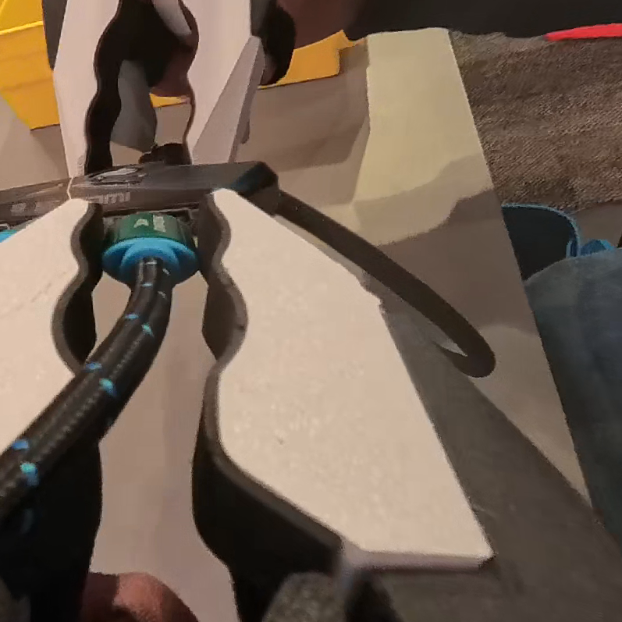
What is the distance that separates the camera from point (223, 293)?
0.320 feet

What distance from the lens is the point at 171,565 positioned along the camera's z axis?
305 millimetres

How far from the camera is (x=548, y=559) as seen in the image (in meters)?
0.072

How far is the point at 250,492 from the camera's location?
7.0 centimetres

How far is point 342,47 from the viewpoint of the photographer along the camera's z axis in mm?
483
